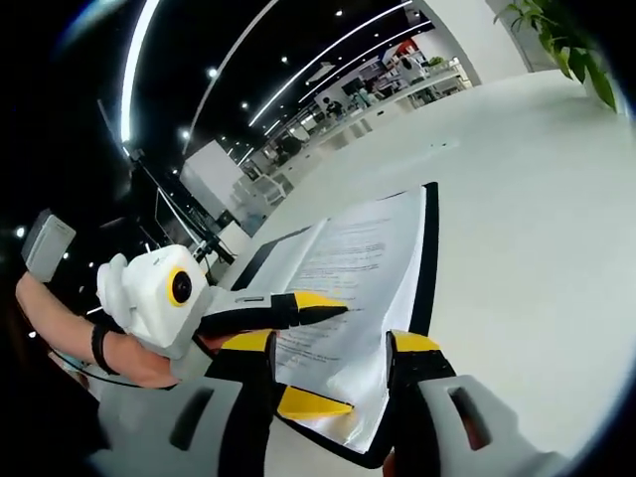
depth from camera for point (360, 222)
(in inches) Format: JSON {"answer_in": 11.7}
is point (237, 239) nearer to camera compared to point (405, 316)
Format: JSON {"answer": false}
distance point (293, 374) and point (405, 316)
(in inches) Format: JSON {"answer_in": 4.4}
